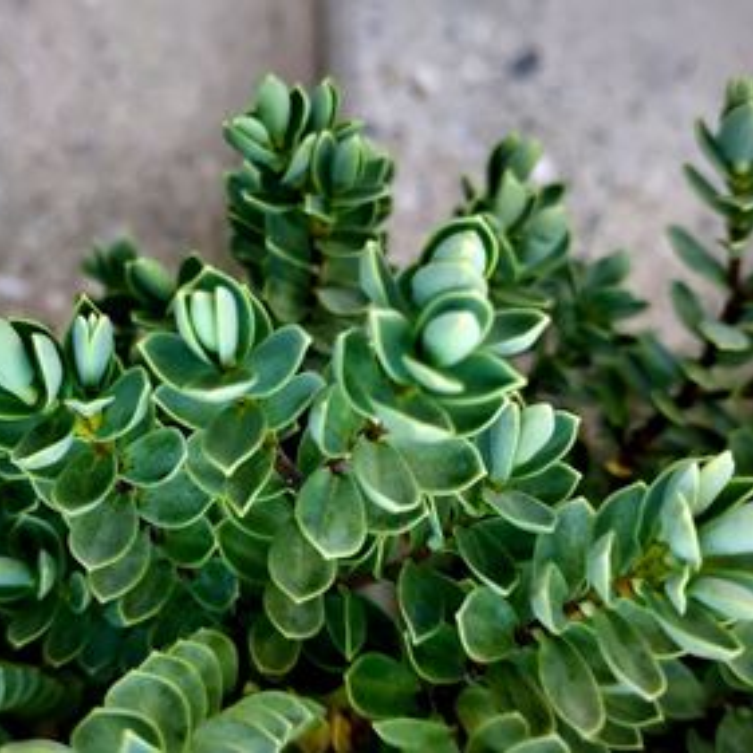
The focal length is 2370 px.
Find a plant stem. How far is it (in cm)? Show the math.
Position in the image: (690, 387)
Opposite edges: (628, 467), (743, 266)
Span in pixels = sqrt((743 - 628)^2 + (467 - 266)^2) = 232 px
Real span: about 4.7 cm
Depth = focal length * real span / span in pixels = 2370 * 4.7 / 232 = 48.0 cm
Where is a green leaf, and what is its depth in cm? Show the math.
Position in the image: (569, 687)
Opposite edges: (545, 639), (593, 732)
Span in pixels = sqrt((593 - 545)^2 + (732 - 639)^2) = 105 px
Real span: about 1.7 cm
Depth = focal length * real span / span in pixels = 2370 * 1.7 / 105 = 38.4 cm
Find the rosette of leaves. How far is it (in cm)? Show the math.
Position in the image: (304, 199)
Opposite edges: (296, 87), (314, 317)
Span in pixels = sqrt((314 - 296)^2 + (317 - 87)^2) = 231 px
Real span: about 4.2 cm
Depth = focal length * real span / span in pixels = 2370 * 4.2 / 231 = 43.1 cm
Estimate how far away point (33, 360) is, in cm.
37.3
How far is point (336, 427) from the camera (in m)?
0.37
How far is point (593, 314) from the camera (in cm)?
47.6
